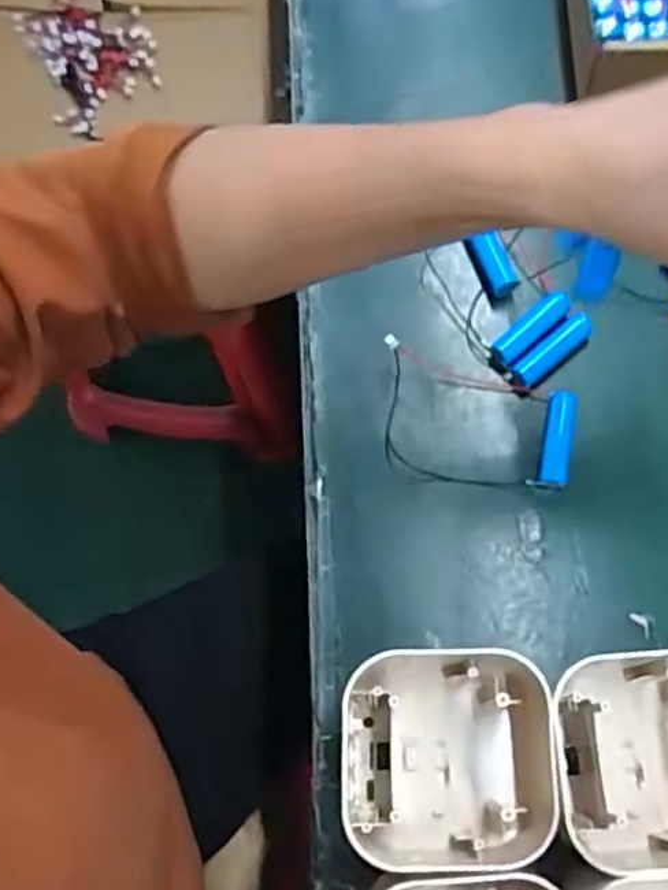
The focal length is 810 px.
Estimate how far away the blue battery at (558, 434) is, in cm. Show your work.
Edge pixels: (566, 390), (550, 490)
True span ≈ 5.3 cm
Span in the image = √((566 − 550)² + (490 − 390)²) = 101 px
Distance from the camera = focal length × true span ÷ span in the image = 810 × 5.3 ÷ 101 = 42.5 cm
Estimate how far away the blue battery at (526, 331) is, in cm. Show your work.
Edge pixels: (491, 363), (567, 295)
True span ≈ 5.6 cm
Span in the image = √((567 − 491)² + (363 − 295)²) = 102 px
Distance from the camera = focal length × true span ÷ span in the image = 810 × 5.6 ÷ 102 = 44.5 cm
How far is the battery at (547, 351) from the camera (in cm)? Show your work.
Edge pixels: (515, 385), (591, 320)
True span ≈ 5.5 cm
Span in the image = √((591 − 515)² + (385 − 320)²) = 100 px
Distance from the camera = focal length × true span ÷ span in the image = 810 × 5.5 ÷ 100 = 44.5 cm
